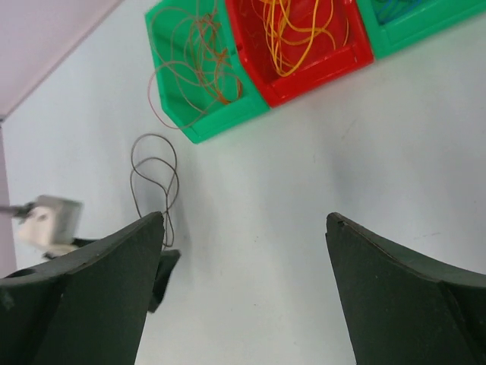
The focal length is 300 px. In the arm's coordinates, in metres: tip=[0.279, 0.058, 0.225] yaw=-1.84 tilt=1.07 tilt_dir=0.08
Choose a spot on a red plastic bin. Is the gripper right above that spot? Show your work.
Red plastic bin: pixel (324, 65)
Where the gripper would land: (348, 211)
Error right in the picture ≈ -0.007 m
Error up in the picture ≈ 0.150 m
Picture right, in the arm's axes = (cos(yaw), sin(yaw)) = (cos(-1.84), sin(-1.84)) = (-0.266, -0.964)
Picture up, in the arm's axes = (-sin(yaw), cos(yaw)) = (0.964, -0.266)
Move = error right * picture right + error up * picture up = -0.007 * (-0.266, -0.964) + 0.150 * (0.964, -0.266) = (0.146, -0.033) m
Goal = tip + move = (0.279, 0.058) + (0.146, -0.033) = (0.425, 0.025) m
Distance to move = sqrt(0.146^2 + (-0.033)^2) = 0.150 m
Lined up (within 0.02 m)? 0.150 >= 0.02, so no
